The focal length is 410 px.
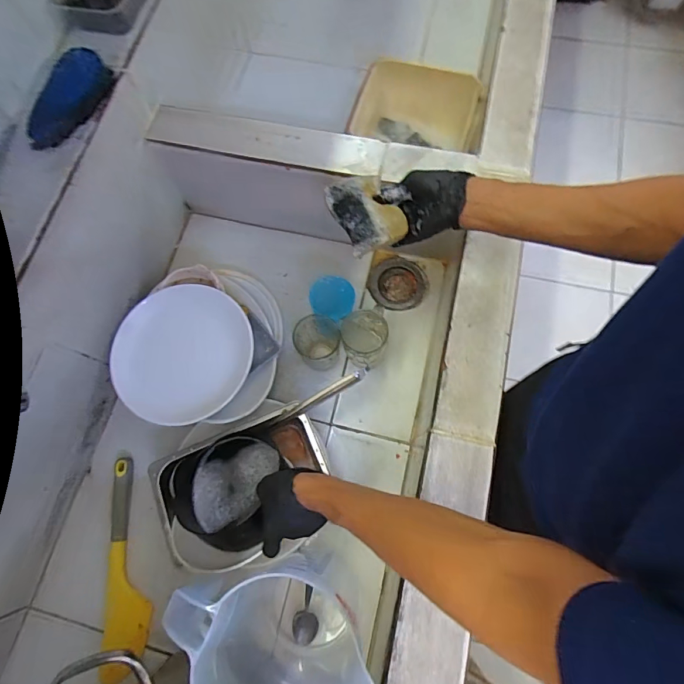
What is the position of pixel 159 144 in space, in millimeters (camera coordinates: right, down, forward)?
(-293, -317, 663)

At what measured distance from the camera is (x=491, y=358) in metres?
0.552

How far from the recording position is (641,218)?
1.308 feet

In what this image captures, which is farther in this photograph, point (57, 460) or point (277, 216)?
point (277, 216)

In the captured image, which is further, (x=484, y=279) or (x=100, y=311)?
(x=100, y=311)

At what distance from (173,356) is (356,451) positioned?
0.345 meters

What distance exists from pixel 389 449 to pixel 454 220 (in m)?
0.406

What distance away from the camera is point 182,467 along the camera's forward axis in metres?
0.644

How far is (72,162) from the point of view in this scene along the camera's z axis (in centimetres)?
61.7

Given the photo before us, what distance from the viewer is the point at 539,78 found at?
68.5 centimetres

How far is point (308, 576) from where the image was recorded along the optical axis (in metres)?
0.454

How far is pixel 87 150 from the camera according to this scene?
0.614m

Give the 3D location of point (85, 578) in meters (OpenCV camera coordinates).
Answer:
(-0.439, 0.404, 0.706)

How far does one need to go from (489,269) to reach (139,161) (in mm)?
574

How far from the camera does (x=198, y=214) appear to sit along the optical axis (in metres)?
0.766

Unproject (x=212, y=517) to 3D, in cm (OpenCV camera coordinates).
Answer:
(-19.8, 26.7, 63.0)

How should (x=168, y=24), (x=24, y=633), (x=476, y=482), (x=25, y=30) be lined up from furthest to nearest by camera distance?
(x=168, y=24)
(x=24, y=633)
(x=25, y=30)
(x=476, y=482)

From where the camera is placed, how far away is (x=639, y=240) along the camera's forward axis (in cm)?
40.7

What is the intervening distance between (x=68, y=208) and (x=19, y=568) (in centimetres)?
57.6

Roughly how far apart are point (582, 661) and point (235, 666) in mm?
586

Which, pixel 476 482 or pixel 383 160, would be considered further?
pixel 383 160

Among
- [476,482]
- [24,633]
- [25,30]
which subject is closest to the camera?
[476,482]

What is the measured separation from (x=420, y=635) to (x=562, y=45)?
261.8 centimetres
